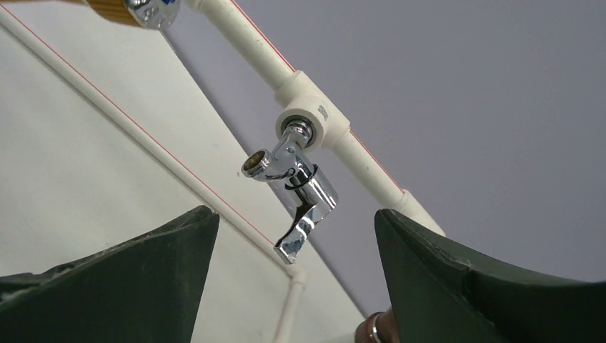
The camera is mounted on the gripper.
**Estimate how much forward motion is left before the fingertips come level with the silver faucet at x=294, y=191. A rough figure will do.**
4 cm

